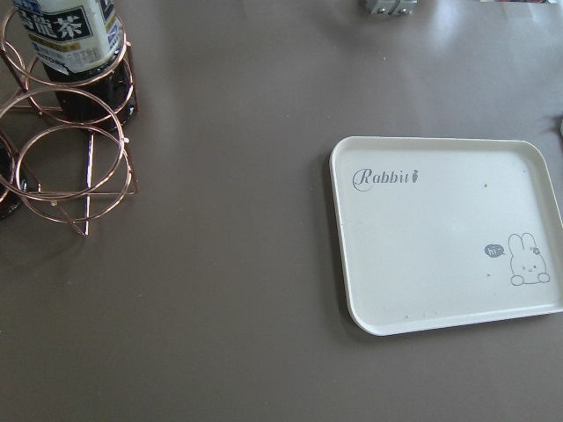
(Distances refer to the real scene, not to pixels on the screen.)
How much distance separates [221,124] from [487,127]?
0.354 m

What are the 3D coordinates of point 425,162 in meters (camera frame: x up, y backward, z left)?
(0.063, -0.500, -0.175)

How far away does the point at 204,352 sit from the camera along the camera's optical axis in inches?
14.85

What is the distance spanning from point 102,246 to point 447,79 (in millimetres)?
471

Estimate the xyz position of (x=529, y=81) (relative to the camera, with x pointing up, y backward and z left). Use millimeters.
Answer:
(191, -588, -357)

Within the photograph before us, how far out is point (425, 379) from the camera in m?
0.427

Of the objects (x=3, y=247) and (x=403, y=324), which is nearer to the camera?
(x=3, y=247)

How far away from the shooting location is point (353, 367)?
0.410 m

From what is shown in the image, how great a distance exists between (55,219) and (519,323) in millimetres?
505

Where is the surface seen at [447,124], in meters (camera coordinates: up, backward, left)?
(0.115, -0.526, -0.213)

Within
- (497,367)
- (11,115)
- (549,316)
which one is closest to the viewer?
(11,115)

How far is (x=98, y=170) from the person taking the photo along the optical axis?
0.395 meters

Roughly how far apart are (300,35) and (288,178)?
189 mm

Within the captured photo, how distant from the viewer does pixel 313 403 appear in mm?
391

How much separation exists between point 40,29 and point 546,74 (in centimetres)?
65.0

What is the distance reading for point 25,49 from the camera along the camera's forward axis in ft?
1.336

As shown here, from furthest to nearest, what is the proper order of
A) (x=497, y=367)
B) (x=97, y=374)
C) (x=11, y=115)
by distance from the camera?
(x=497, y=367)
(x=11, y=115)
(x=97, y=374)

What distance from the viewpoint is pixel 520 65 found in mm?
593

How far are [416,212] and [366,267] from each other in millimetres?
96

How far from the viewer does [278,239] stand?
425 mm

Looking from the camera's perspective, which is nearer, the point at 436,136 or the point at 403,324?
the point at 403,324

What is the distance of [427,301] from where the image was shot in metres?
0.450

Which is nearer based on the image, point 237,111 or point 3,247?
point 3,247
